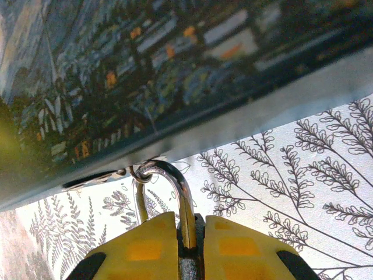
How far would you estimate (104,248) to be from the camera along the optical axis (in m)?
0.067

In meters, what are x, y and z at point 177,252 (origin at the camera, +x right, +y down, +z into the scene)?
(-0.003, 0.033, 0.067)

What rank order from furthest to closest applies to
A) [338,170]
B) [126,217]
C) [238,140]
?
[126,217] > [238,140] > [338,170]

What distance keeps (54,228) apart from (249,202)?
0.212 m

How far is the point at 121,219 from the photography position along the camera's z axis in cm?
16.4

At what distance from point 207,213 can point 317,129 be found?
2.64 inches

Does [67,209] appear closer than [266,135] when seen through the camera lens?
No

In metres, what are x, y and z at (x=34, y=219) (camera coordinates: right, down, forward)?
(-0.173, 0.090, 0.255)

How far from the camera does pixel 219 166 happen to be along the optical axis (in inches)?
4.55

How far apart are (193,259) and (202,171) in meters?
0.052

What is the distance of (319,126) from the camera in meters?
0.089

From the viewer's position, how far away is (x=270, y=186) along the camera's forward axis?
0.101 meters

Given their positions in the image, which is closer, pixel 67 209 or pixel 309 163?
pixel 309 163

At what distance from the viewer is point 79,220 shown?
19.8 cm

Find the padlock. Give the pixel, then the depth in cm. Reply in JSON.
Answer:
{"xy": [182, 201], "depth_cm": 8.4}

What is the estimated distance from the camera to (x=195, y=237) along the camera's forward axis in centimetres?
7.9

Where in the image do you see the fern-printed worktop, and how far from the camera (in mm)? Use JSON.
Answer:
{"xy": [303, 163], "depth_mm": 93}

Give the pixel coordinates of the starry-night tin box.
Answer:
[174,70]

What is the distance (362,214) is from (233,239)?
0.050 m

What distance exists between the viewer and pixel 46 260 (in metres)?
0.243
